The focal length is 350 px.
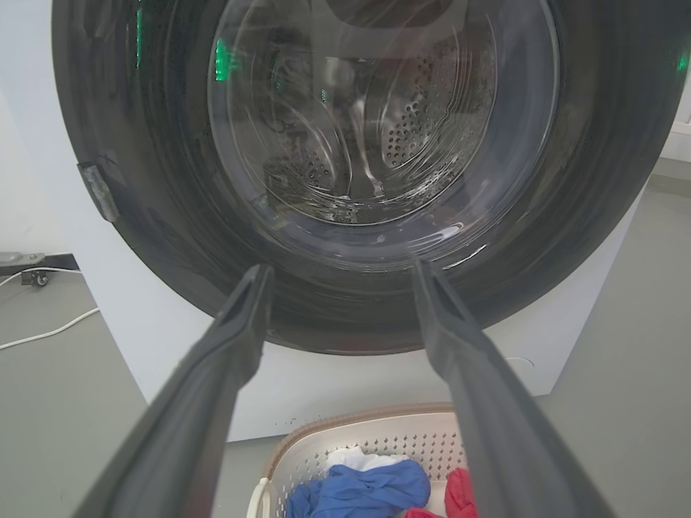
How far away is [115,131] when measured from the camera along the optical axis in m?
0.257

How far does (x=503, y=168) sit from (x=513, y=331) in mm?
231

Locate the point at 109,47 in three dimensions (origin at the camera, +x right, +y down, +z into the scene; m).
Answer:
(-0.157, -0.141, 0.231)

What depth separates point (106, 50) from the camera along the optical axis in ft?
0.760

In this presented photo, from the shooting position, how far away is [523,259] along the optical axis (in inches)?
14.06

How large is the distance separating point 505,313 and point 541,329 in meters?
0.140

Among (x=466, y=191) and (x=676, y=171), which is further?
(x=676, y=171)

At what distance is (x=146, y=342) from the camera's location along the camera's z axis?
40.9 cm

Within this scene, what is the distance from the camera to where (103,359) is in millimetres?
726

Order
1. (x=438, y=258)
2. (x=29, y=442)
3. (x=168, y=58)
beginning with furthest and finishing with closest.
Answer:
(x=29, y=442), (x=438, y=258), (x=168, y=58)

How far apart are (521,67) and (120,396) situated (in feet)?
2.585

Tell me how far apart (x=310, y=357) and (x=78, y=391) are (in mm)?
514

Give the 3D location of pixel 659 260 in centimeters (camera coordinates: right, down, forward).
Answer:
(87.1, 0.6, 92.2)

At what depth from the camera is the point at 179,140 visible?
0.288 metres

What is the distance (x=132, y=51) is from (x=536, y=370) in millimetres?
617

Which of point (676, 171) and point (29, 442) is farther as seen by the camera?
point (676, 171)

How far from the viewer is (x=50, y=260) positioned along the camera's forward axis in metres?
0.965

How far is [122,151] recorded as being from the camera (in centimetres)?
26.5

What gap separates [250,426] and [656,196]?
5.233 ft

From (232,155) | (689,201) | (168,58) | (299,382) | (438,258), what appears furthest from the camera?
(689,201)

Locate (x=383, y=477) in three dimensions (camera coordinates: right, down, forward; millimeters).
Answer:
(45, 259, 420)

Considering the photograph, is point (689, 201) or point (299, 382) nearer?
point (299, 382)

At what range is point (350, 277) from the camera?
1.244 ft
